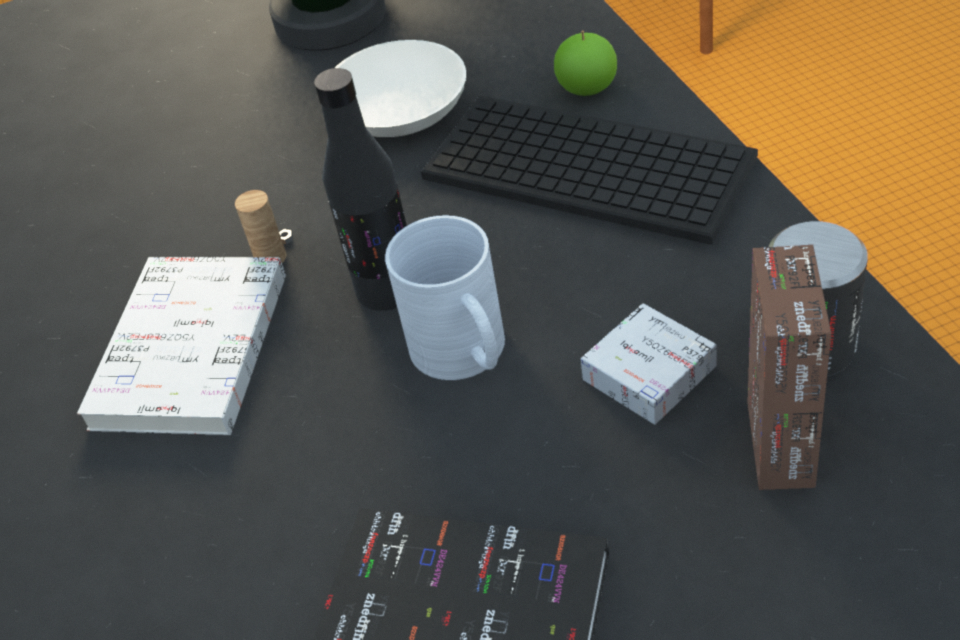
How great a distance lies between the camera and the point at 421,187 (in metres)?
1.24

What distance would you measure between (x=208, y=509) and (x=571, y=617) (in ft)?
1.03

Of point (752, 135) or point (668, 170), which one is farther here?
point (752, 135)

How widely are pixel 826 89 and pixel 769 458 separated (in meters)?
1.84

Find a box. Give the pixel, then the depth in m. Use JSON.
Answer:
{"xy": [787, 365], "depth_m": 0.833}

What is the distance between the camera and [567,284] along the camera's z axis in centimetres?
111.4

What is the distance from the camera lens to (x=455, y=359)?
40.73 inches

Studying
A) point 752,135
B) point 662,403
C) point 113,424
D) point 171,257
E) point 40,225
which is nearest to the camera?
point 662,403

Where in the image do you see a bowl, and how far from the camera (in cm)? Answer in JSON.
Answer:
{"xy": [405, 85], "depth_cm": 135.2}

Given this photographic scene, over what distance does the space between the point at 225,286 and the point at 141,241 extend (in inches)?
5.89

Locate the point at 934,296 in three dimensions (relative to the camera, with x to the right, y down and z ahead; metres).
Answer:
(0.784, -0.041, 2.148)

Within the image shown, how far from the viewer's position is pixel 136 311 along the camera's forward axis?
3.707ft

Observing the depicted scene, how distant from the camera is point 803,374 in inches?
33.02

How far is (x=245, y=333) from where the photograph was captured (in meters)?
1.09

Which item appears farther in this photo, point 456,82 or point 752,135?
point 752,135

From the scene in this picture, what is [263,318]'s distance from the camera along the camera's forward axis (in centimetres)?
111.5

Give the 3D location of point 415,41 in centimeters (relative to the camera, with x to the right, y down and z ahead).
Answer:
(-7.0, -30.1, 134.6)

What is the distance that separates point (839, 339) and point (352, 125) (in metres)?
0.42

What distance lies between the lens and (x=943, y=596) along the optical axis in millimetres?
856
